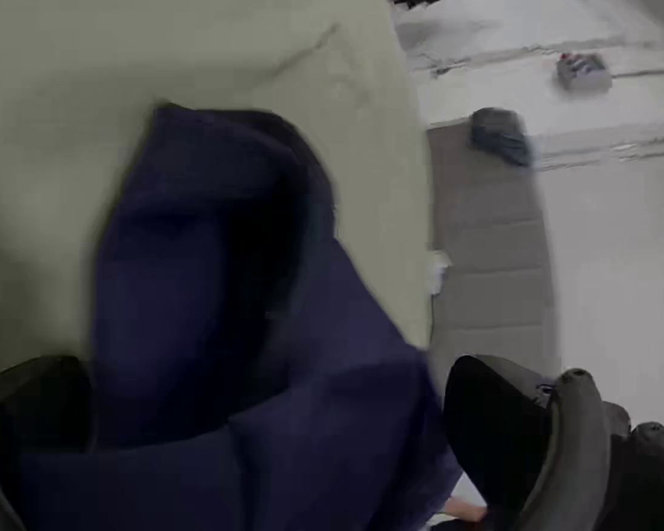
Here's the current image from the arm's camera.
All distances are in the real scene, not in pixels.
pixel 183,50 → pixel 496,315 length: 36.3in.
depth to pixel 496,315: 33.7in.
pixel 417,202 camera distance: 29.2in.
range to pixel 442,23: 108.4in.
